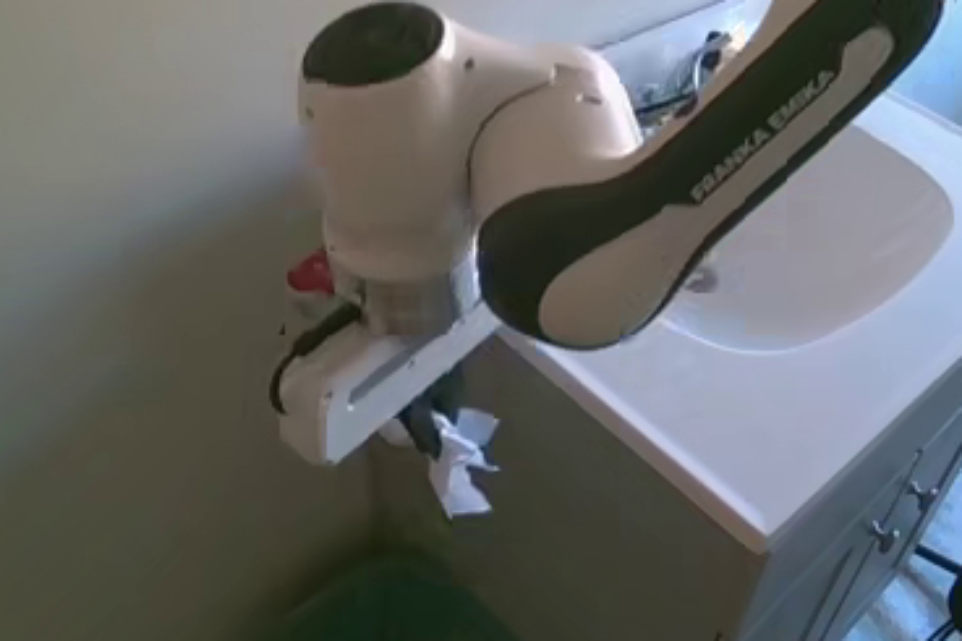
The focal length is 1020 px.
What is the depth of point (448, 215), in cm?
54.8
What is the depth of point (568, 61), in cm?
54.4
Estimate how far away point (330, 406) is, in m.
0.592
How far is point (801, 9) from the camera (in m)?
0.439
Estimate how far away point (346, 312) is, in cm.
58.6
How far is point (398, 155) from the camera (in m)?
0.503
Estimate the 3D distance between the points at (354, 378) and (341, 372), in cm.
1.3
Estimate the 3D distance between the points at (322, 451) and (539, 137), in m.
0.244
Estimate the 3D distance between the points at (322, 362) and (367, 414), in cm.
5.8
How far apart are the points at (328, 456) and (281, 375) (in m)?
0.073
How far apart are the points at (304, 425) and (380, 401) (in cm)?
5.1
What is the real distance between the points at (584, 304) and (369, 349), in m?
0.178
